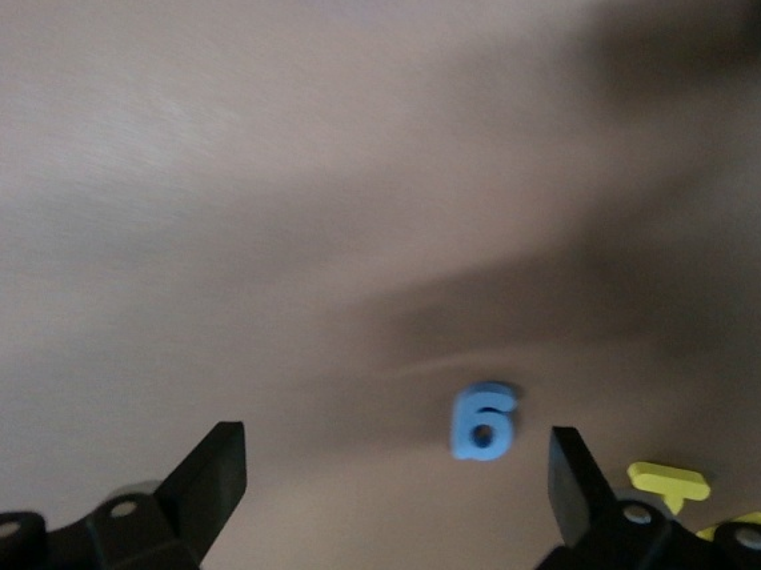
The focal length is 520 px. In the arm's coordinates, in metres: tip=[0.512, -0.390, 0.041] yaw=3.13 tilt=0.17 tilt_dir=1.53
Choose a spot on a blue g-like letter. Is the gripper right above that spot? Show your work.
Blue g-like letter: pixel (483, 420)
Spot straight below the gripper: (405, 377)
Offset right in the image ≈ 0.031 m
Offset up in the image ≈ -0.017 m
Image right, in the arm's axes = (cos(yaw), sin(yaw)) = (cos(3.13), sin(3.13)) = (-1.000, 0.012)
Image up, in the arm's axes = (-sin(yaw), cos(yaw)) = (-0.012, -1.000)
Move = offset right * image right + offset up * image up = 0.031 * (-1.000, 0.012) + (-0.017) * (-0.012, -1.000) = (-0.031, 0.017) m
New position = tip + move = (0.512, -0.390) + (-0.031, 0.017) = (0.481, -0.373) m
Distance to move = sqrt((-0.031)^2 + 0.017^2) = 0.035 m
Lined up (within 0.02 m)? 0.035 >= 0.02, so no
